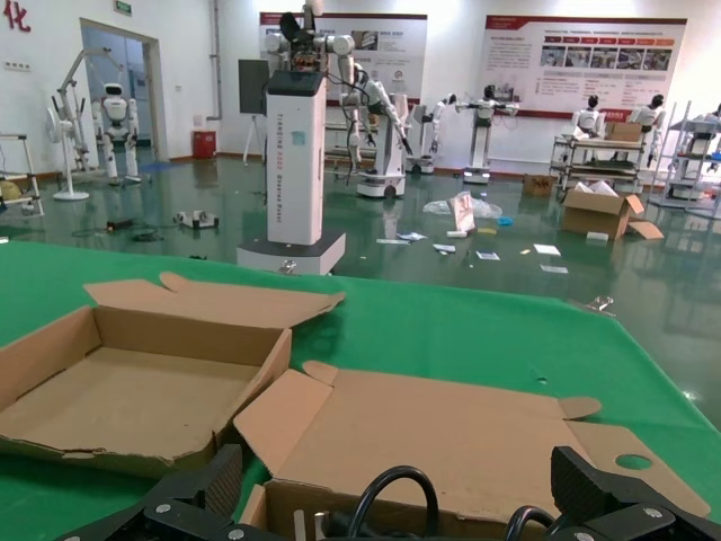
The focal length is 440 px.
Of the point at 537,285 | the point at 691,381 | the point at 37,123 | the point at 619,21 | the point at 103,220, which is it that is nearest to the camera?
the point at 691,381

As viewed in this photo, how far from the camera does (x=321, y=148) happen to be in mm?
2635

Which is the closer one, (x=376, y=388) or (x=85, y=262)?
(x=376, y=388)

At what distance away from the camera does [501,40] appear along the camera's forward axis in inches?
246.35

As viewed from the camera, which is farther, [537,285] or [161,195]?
[161,195]

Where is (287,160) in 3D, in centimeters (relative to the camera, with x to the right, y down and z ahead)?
(-43.0, -64.5, 252.6)

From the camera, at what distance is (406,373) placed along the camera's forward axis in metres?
0.51

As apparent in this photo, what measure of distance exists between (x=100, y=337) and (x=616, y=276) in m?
3.56

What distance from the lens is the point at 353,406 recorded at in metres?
0.42

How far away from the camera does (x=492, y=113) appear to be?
6.48m

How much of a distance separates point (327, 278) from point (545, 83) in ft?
22.05

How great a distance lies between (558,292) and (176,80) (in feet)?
20.24

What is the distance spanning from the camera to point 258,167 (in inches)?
268.42

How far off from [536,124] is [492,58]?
3.784 feet

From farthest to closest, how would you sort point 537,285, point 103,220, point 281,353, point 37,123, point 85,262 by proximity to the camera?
1. point 37,123
2. point 103,220
3. point 537,285
4. point 85,262
5. point 281,353

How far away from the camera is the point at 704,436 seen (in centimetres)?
43.3

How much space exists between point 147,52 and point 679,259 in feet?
22.50

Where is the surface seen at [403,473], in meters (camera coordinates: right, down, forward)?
(0.023, 0.114, 0.250)

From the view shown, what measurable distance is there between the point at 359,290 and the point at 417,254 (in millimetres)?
2863

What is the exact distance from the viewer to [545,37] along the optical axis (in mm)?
6147

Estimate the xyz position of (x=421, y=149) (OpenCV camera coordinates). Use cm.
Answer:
(90.4, -190.1, 677.3)

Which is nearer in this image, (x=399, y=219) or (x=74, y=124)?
(x=399, y=219)

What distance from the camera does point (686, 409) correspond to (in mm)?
474
